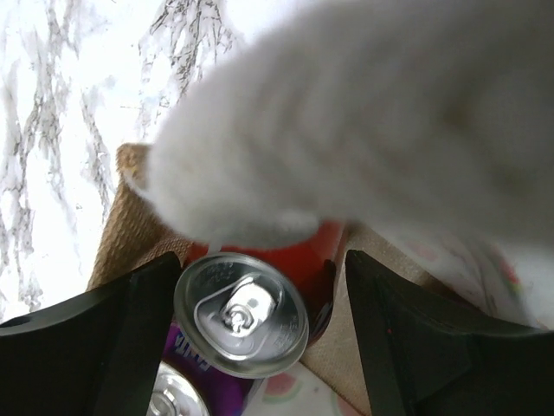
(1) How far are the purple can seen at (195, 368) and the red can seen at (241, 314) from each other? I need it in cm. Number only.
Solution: 4.7
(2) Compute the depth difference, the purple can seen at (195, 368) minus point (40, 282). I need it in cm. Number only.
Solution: -20.4
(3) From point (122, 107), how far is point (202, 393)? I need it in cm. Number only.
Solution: 22.7
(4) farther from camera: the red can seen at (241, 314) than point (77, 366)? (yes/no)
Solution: yes
